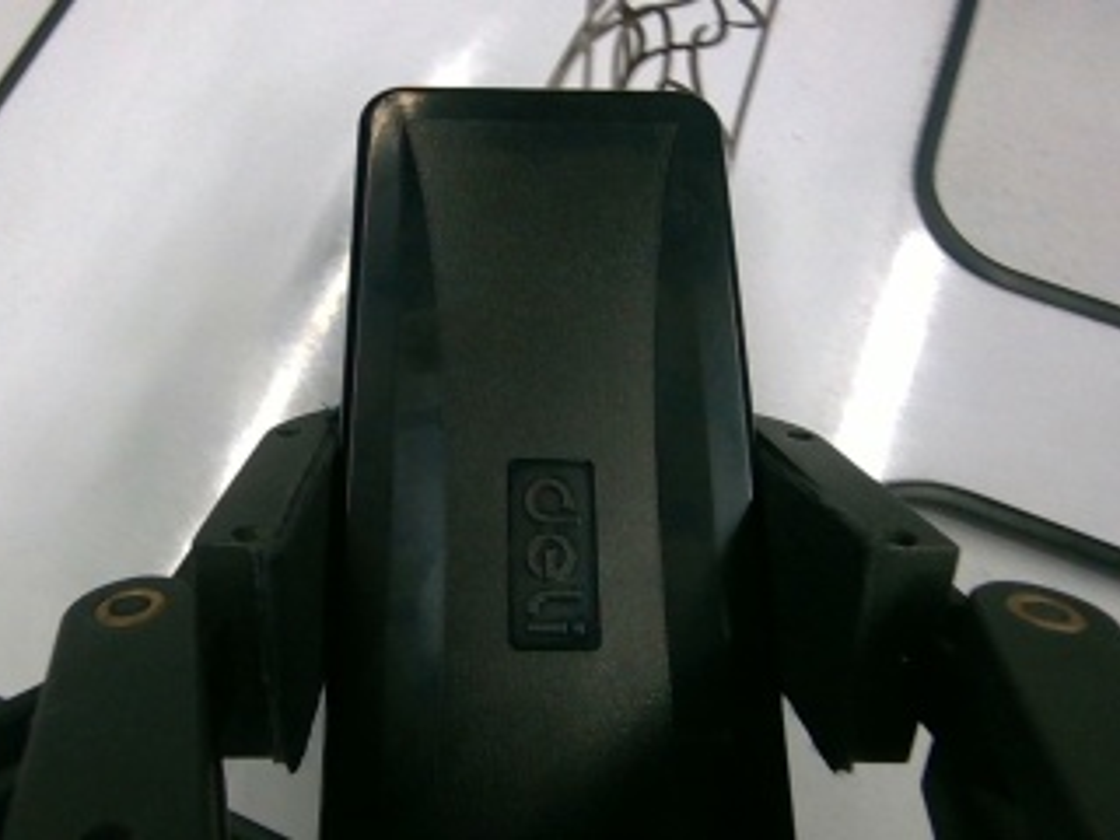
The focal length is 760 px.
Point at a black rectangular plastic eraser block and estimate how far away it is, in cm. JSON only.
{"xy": [554, 698], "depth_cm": 7.0}
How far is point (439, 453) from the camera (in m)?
0.08
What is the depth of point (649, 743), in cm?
6.9
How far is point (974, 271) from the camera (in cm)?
12.4
